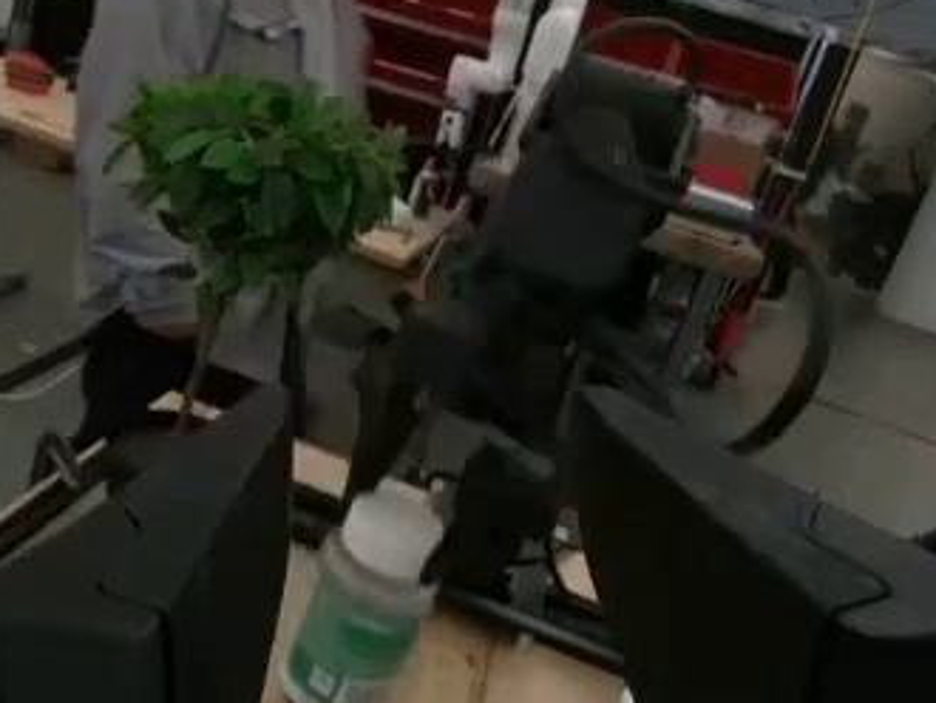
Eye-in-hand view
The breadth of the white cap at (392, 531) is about 45mm.
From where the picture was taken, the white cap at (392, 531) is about 455mm away.
